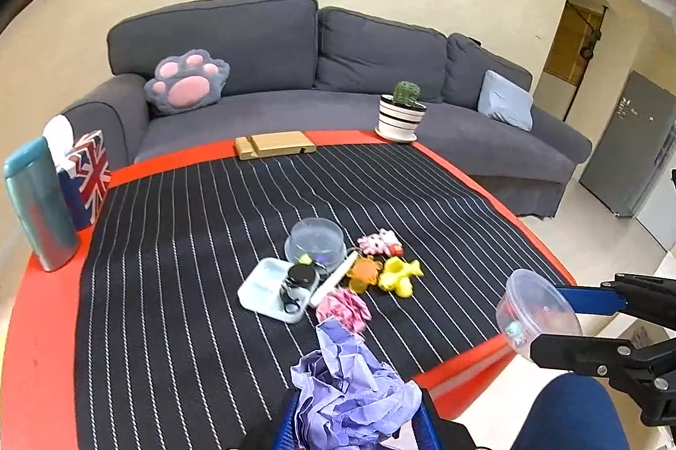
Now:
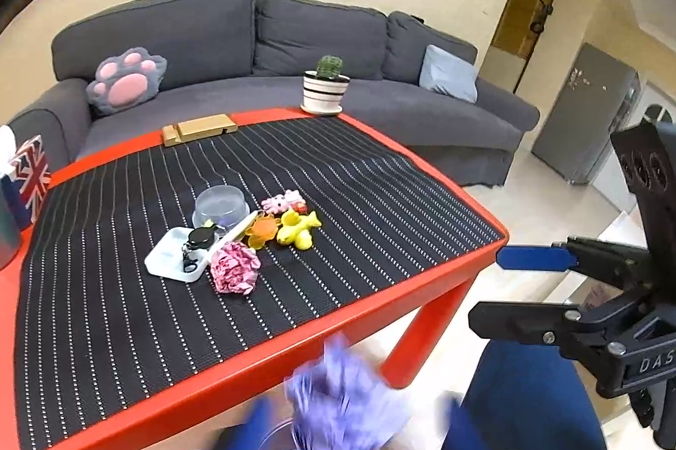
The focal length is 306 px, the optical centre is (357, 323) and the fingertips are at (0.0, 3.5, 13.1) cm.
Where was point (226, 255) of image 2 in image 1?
[338, 303]
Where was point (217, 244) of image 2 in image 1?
[322, 286]
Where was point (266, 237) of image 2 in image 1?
[367, 281]
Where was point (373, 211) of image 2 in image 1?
[462, 258]
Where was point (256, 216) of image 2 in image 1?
[356, 257]
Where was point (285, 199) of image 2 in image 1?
[382, 240]
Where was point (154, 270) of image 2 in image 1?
[248, 304]
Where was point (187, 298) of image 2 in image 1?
[288, 341]
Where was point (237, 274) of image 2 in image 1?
[349, 325]
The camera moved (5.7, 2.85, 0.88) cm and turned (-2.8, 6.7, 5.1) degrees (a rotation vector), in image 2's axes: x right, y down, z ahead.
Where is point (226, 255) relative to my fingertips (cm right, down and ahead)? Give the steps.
Match in image 1: (338, 303)
Lens distortion: too large to triangulate
Depth ≈ 21.1 cm
Right of the camera ≈ -9.8 cm
Down from the camera ≈ -5.1 cm
Offset = (right, down, depth) − fingertips = (-9.8, -5.1, 21.1) − (0.0, 3.5, 13.1) = (-9.8, -8.6, 8.0) cm
Between the fingers? no
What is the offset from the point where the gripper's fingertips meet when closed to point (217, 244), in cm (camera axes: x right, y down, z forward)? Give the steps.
Match in image 1: (322, 286)
Lens distortion: too large to triangulate
Depth ≈ 22.9 cm
Right of the camera ≈ -11.5 cm
Down from the camera ≈ -6.6 cm
Offset = (right, down, depth) − fingertips = (-11.5, -6.6, 22.9) − (0.0, 3.5, 13.1) = (-11.5, -10.1, 9.8) cm
Between the fingers? no
